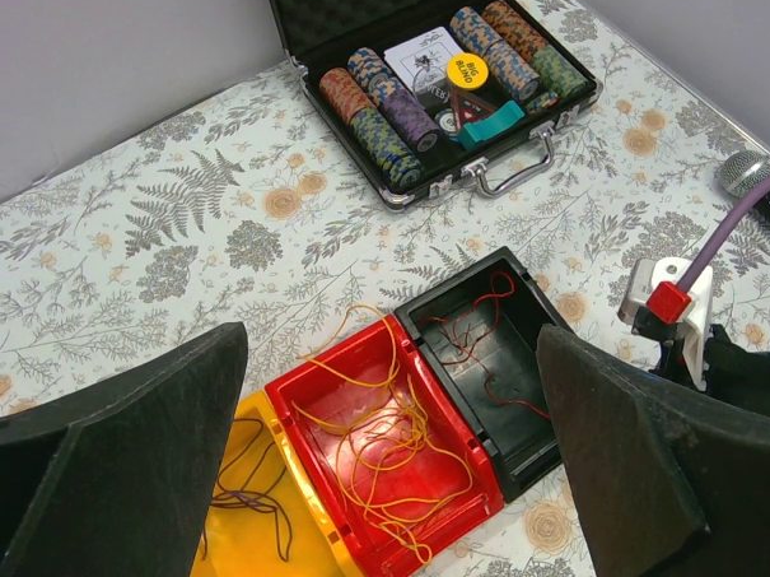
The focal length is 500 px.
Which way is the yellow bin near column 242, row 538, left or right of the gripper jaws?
left
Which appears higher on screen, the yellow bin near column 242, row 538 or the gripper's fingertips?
the gripper's fingertips
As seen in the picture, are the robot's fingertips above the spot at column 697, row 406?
yes
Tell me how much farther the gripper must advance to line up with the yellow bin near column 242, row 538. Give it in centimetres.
1.5
